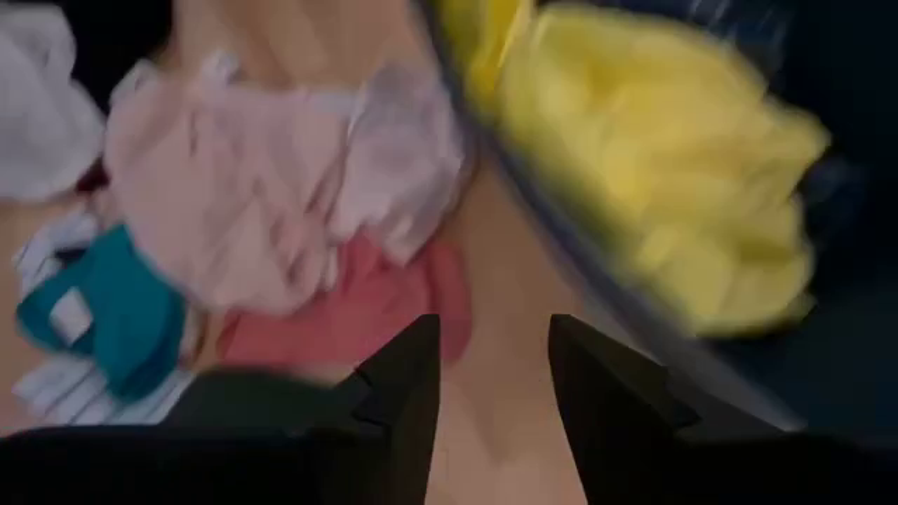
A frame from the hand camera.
Prompt: Would turning the camera to the right make the cloth at column 101, row 313 drift toward the edge of the frame?
A: no
B: yes
Response: B

Prompt: Which side of the cloth at column 101, row 313 do I nudge, left or right, so it ends up farther from the middle of the image?
A: left
B: right
Response: B

